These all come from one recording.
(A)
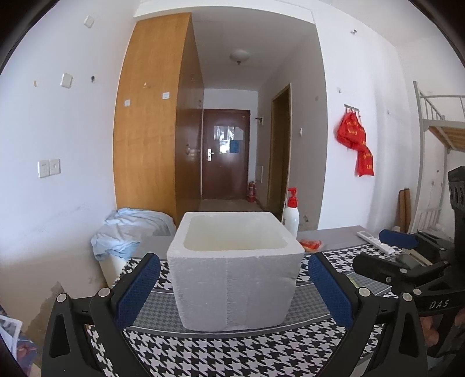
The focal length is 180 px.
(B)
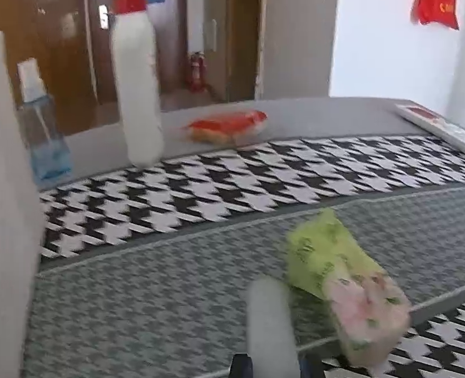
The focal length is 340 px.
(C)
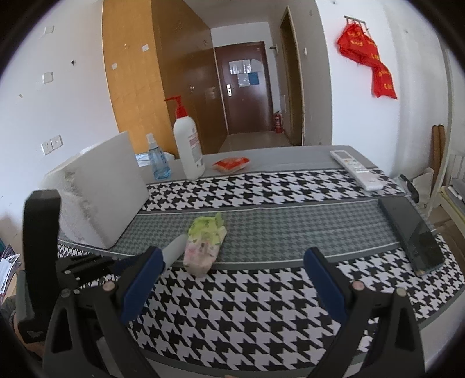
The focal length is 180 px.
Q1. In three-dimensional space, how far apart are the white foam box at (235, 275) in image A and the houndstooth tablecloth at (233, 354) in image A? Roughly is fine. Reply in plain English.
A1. distance from the white foam box at (235, 275) in image A to the houndstooth tablecloth at (233, 354) in image A is roughly 14 cm

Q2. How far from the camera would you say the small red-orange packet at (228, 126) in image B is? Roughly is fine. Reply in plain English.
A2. The camera is separated from the small red-orange packet at (228, 126) in image B by 35 cm.

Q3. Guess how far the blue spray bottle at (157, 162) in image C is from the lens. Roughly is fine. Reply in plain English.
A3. The depth at the blue spray bottle at (157, 162) in image C is 43 cm.

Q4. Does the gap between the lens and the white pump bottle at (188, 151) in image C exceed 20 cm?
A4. yes

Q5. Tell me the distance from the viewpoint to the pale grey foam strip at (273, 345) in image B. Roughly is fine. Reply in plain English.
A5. The pale grey foam strip at (273, 345) in image B sits 13 cm from the camera.

